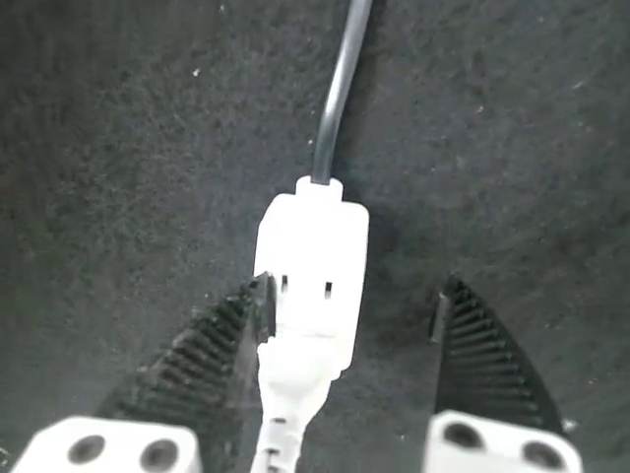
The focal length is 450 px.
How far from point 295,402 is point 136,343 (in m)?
0.07

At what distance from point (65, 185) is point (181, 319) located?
5.7cm

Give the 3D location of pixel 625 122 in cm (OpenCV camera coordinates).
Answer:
(7.8, -2.6, 11.0)

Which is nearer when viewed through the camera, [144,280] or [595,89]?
[595,89]

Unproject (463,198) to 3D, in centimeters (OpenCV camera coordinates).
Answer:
(4.2, -0.9, 12.3)

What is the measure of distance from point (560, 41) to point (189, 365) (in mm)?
109

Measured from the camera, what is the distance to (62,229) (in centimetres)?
13.9

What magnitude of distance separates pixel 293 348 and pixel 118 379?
9.1 cm

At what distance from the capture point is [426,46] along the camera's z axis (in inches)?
4.11

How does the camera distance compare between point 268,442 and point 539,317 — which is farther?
point 539,317

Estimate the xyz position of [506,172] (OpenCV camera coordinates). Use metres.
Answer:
(0.052, -0.015, 0.119)

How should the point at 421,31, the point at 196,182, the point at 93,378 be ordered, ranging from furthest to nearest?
the point at 93,378 > the point at 196,182 > the point at 421,31

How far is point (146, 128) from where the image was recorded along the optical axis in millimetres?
120

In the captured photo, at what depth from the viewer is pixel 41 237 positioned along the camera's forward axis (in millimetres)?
141

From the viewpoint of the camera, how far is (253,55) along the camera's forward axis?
10.8 centimetres

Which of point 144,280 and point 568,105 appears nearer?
point 568,105

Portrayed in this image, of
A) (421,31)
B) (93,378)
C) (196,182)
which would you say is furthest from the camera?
(93,378)

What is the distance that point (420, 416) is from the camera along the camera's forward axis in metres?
0.17

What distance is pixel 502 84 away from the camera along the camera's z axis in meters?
0.11

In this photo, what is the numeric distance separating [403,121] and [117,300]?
109 millimetres

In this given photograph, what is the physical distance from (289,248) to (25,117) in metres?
0.08

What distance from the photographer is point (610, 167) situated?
11.6 cm

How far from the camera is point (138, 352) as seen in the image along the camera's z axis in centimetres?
16.4
